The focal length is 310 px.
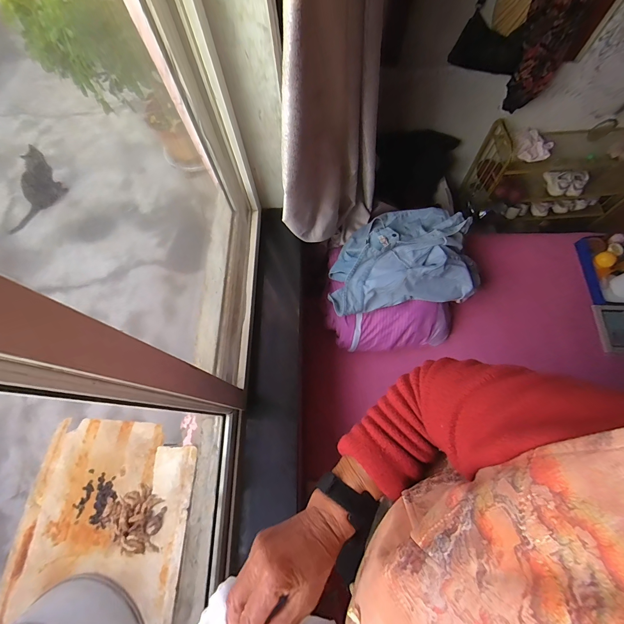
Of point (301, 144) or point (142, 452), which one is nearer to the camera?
point (301, 144)

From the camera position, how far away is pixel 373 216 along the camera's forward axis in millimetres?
1246

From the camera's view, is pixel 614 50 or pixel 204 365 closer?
pixel 204 365

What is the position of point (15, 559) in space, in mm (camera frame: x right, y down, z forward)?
(-872, 728, 900)

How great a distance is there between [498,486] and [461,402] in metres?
0.104

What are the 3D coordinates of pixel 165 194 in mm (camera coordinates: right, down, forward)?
(-960, -770, 2012)

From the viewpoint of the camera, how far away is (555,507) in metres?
0.148

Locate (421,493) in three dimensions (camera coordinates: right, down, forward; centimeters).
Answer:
(10.7, 17.7, 29.8)

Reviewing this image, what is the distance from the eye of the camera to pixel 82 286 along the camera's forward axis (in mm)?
1925

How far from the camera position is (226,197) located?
997 mm

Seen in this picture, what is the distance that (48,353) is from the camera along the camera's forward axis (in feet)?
0.820

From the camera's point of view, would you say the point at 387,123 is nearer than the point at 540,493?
No

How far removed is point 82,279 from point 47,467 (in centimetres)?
131.0

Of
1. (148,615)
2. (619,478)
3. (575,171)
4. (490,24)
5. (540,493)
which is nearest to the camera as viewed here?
(619,478)

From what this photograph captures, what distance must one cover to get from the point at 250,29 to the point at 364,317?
2.765 feet

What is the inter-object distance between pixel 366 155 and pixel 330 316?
56.5 cm

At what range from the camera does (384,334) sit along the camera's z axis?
113.9 centimetres

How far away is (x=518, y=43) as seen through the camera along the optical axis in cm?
105.1

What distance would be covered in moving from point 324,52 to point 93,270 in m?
1.893

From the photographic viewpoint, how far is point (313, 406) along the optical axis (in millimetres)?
1199

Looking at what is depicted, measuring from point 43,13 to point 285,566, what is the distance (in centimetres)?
164.3

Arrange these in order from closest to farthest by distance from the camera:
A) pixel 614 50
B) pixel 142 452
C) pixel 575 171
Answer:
pixel 142 452, pixel 614 50, pixel 575 171

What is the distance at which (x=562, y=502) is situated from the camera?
14.7cm
